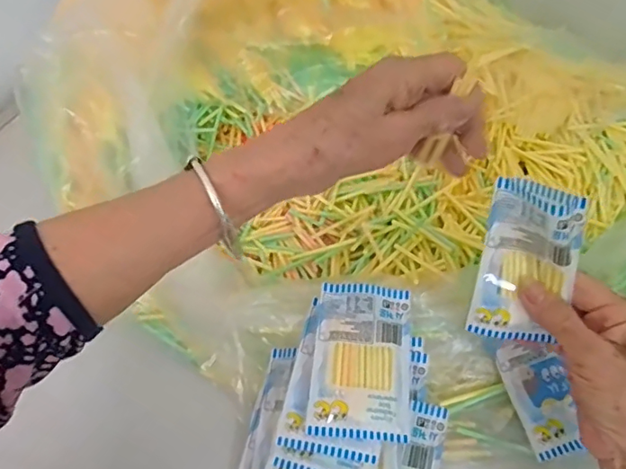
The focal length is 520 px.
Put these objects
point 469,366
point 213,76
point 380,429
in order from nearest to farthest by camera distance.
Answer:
point 380,429 < point 469,366 < point 213,76

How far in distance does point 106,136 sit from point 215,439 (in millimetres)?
263

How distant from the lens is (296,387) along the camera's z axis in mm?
349

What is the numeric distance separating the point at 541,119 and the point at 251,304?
0.33 metres

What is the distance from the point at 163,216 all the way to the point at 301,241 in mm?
204

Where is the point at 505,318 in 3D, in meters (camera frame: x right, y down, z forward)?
(0.122, 0.054, 0.324)

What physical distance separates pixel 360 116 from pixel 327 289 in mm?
147

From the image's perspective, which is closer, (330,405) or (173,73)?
(330,405)

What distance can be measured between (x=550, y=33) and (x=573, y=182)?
18.1 centimetres

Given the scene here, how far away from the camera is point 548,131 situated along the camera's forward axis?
47.9 centimetres

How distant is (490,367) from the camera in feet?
1.21

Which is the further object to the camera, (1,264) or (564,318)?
(564,318)

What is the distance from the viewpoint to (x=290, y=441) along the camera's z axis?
1.099ft

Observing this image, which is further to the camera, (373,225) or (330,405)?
(373,225)

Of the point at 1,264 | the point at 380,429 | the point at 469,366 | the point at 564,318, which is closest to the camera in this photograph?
the point at 1,264

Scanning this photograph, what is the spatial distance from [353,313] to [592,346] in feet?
0.50

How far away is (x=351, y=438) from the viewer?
0.33 metres

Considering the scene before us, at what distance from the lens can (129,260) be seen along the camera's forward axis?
0.28m

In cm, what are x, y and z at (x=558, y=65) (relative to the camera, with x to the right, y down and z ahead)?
(24.6, -17.1, 50.6)

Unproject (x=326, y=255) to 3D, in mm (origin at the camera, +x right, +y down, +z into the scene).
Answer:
(12, 18, 452)

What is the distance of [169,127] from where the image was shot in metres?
0.48

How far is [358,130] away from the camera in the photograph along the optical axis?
0.27 metres

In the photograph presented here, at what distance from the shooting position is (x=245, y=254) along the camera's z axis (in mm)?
457
